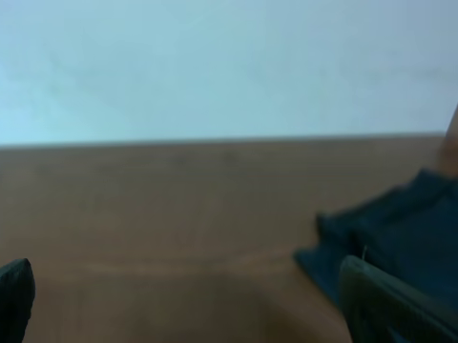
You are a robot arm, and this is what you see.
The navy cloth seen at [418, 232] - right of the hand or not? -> yes
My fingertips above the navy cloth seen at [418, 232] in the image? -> no
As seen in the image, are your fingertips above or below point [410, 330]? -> above
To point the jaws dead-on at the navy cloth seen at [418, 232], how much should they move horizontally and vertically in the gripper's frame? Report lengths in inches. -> right by 10.5; down by 5.4
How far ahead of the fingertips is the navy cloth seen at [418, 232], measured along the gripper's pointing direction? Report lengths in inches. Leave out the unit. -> 8.6
